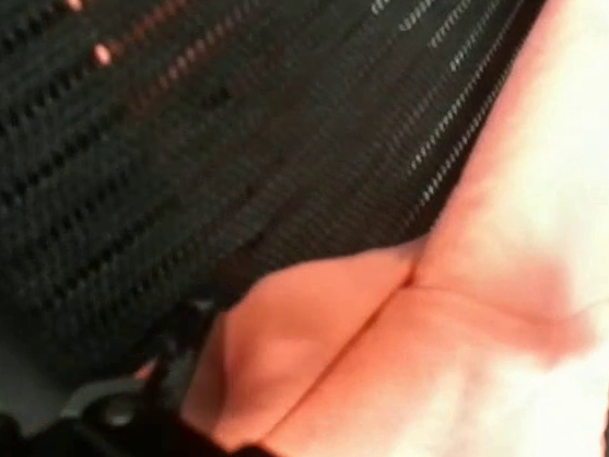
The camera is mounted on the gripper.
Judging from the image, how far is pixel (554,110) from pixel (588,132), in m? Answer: ~0.010 m
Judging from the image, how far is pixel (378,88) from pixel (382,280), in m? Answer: ~0.044 m
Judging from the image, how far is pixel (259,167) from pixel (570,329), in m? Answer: ~0.084 m
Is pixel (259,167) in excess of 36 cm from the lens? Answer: nope
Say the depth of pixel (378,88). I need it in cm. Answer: ~18.4 cm
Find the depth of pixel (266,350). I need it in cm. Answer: ~16.3 cm
